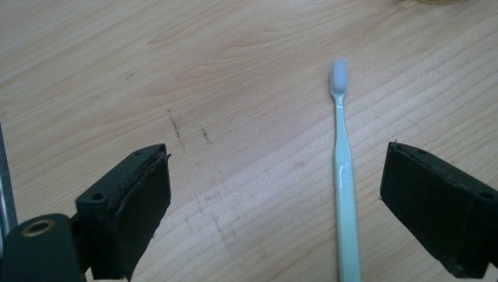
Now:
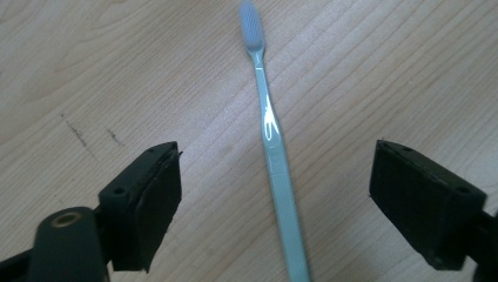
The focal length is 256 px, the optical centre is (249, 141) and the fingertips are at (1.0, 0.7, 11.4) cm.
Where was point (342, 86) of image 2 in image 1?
[404, 133]
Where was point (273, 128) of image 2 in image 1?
[345, 152]
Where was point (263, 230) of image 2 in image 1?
[321, 244]
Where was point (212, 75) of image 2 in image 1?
[299, 106]
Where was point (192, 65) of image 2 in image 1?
[285, 95]
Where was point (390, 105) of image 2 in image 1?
[446, 155]
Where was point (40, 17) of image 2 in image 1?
[179, 44]
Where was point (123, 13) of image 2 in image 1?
[241, 53]
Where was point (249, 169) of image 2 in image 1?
[317, 185]
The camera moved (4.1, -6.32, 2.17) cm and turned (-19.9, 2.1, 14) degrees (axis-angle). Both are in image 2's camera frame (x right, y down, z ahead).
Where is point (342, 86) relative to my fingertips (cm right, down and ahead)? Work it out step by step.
In image 1: (404, 133)
Lens distortion: small
Corrected for the turn = (404, 133) rotated by (19.9, -2.1, -14) degrees = (388, 0)
Shift in y = 0 − 86 = -86 px
Pixels from centre = 0 − 141 = -141 px
Depth = (focal length × move down − pixels from centre × move ahead) / shift = (256 × (-6.32) − (-141) × 2.17) / (-86) = (-1617.92 − (-305.97)) / (-86) = -1311.95 / (-86) = 15.3 cm
Right of the camera = (x − centre x) × depth / focal length = (342 − 249) × 15.3 / 256 = 5.6 cm
Down from the camera = (y − centre y) × depth / focal length = (86 − 141) × 15.3 / 256 = -3.3 cm
Offset = (right, down, depth) − fingertips = (5.6, -3.3, 15.3) − (1.0, 0.7, 11.4) = (4.6, -4.0, 3.9) cm
Is that point where the fingertips would close? no
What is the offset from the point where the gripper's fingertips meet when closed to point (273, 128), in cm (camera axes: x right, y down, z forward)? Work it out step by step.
In image 1: (345, 152)
Lens distortion: small
Corrected for the turn = (345, 152) rotated by (19.9, -2.1, -14) degrees = (329, 38)
Shift in y = 38 − 128 = -90 px
Pixels from centre = 38 − 141 = -103 px
Depth = (focal length × move down − pixels from centre × move ahead) / shift = (256 × (-6.32) − (-103) × 2.17) / (-90) = (-1617.92 − (-223.51)) / (-90) = -1394.41 / (-90) = 15.5 cm
Right of the camera = (x − centre x) × depth / focal length = (273 − 249) × 15.5 / 256 = 1.5 cm
Down from the camera = (y − centre y) × depth / focal length = (128 − 141) × 15.5 / 256 = -0.8 cm
Offset = (right, down, depth) − fingertips = (1.5, -0.8, 15.5) − (1.0, 0.7, 11.4) = (0.5, -1.5, 4.1) cm
Is that point where the fingertips would close? no
